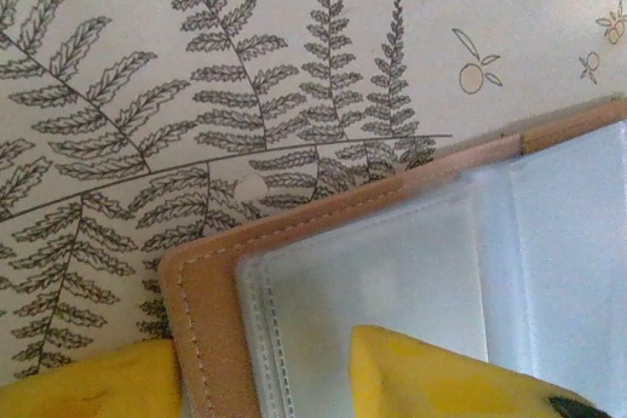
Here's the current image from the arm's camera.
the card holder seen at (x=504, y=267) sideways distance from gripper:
0.065 m right
